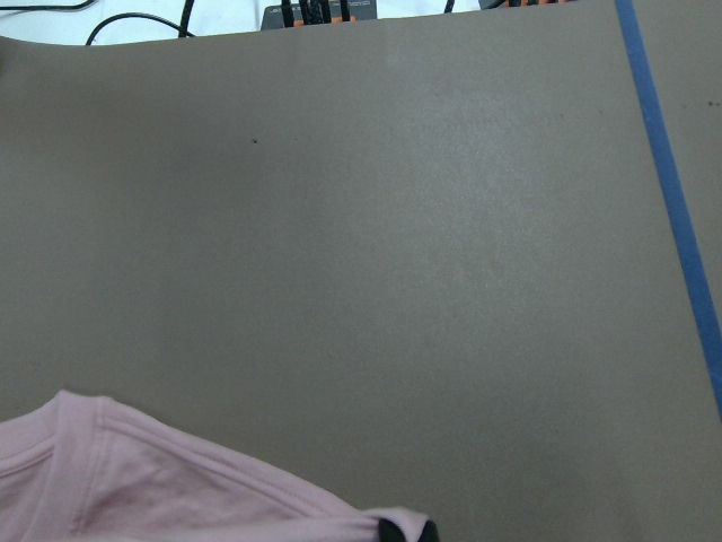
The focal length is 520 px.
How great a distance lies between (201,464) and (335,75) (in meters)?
0.22

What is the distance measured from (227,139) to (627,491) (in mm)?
262

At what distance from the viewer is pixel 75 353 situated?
255 millimetres

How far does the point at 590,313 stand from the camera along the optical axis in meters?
0.25

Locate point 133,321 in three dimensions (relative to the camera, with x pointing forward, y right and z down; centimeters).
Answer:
(25.9, -11.4, 2.6)

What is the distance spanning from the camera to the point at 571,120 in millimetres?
283

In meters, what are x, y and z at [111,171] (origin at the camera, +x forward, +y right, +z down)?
(0.289, -0.139, -0.055)

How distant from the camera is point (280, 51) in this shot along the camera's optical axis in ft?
1.02

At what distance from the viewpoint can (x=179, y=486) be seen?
0.23 meters

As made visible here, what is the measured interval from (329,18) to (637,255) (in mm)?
288

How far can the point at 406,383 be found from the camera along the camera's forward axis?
241mm

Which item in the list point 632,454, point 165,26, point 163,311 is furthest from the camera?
point 165,26

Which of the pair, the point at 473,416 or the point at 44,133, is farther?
the point at 44,133

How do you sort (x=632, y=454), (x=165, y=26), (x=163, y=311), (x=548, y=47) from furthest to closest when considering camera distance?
(x=165, y=26)
(x=548, y=47)
(x=163, y=311)
(x=632, y=454)

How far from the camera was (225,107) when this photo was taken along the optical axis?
300 mm

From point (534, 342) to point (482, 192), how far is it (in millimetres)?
81

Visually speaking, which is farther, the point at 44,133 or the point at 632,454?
the point at 44,133

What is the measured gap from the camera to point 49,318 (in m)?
0.26

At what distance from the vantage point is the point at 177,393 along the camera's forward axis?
0.805 ft

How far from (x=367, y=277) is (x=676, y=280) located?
0.15m

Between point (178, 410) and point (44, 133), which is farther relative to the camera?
point (44, 133)

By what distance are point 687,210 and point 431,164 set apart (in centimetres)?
13.0

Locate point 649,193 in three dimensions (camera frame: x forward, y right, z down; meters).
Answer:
(0.265, 0.146, -0.039)
